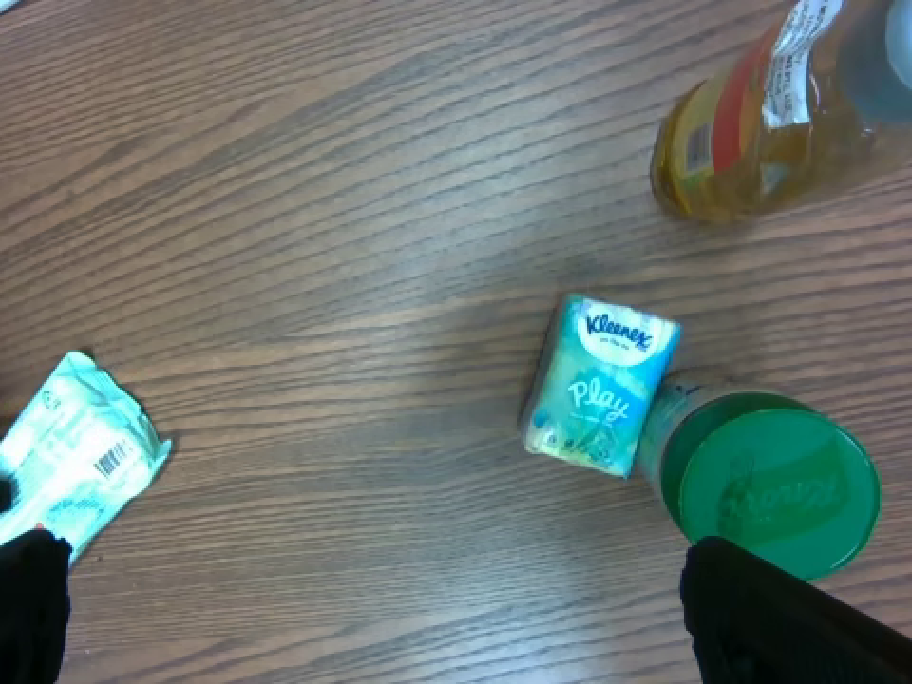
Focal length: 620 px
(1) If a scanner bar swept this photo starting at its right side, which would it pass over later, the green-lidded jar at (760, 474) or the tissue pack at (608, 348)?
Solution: the tissue pack
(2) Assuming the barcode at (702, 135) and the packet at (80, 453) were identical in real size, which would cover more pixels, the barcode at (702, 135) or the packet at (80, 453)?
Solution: the barcode
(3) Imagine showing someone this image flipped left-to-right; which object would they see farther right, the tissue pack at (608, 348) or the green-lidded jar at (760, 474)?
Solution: the tissue pack
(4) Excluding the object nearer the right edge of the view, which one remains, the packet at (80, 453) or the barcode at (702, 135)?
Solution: the packet
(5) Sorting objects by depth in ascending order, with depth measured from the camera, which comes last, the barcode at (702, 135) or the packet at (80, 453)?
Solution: the packet
